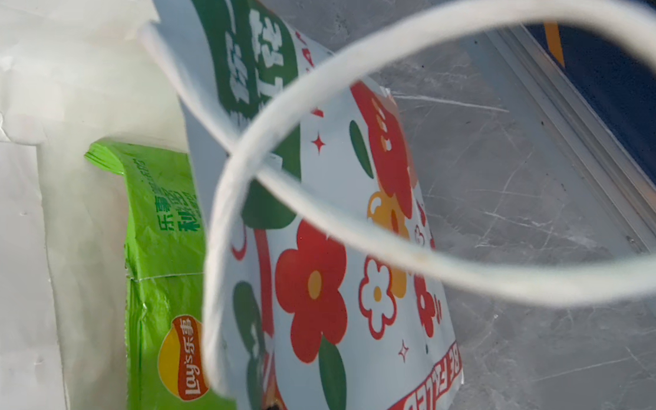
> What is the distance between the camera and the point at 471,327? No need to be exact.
approximately 342 millimetres
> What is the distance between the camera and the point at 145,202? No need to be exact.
approximately 190 millimetres
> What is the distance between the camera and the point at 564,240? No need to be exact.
approximately 356 millimetres
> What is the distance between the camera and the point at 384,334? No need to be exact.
approximately 147 millimetres
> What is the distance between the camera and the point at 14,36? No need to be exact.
approximately 128 millimetres
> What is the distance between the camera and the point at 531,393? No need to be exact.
approximately 323 millimetres
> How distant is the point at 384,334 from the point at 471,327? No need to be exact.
approximately 221 millimetres
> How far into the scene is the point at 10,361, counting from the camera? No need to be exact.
approximately 151 millimetres
